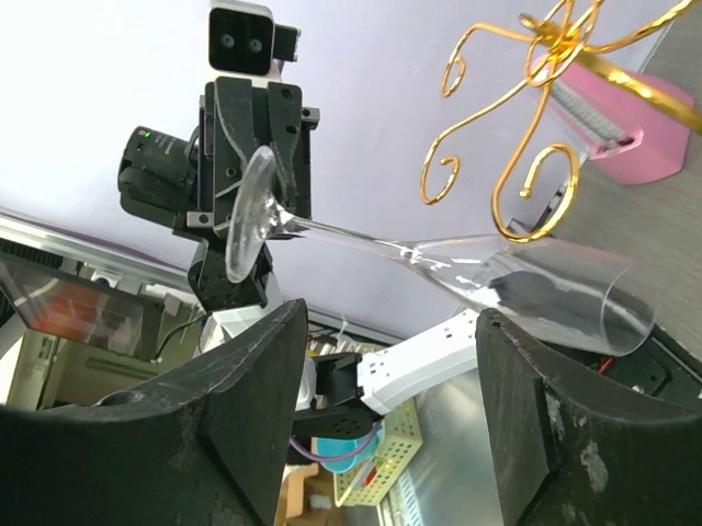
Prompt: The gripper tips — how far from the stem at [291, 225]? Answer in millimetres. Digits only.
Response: 121

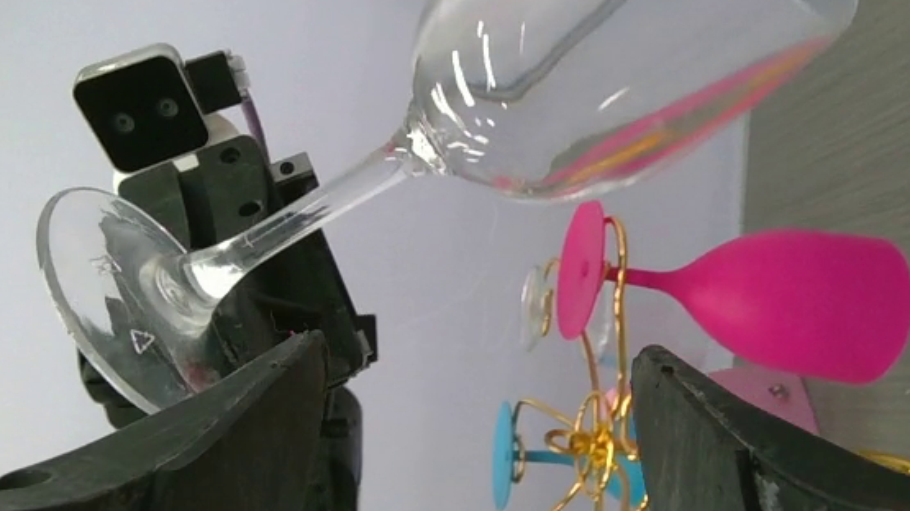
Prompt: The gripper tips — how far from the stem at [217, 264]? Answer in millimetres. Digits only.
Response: 80

